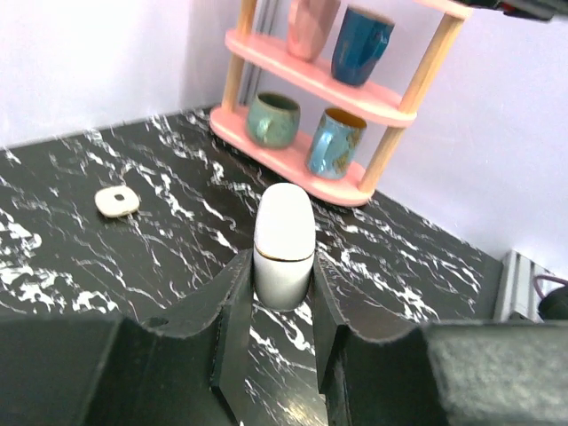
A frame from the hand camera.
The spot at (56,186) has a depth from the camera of 49.2 cm.
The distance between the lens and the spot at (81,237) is 43.8 cm.
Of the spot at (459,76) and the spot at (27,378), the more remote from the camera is the spot at (459,76).
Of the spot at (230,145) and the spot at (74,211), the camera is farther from the spot at (230,145).
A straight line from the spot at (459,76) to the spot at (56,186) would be 70.9 cm long.
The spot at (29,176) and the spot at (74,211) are 10.0 cm apart.
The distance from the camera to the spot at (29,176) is 49.4 cm.
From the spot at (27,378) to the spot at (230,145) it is 72.4 cm.
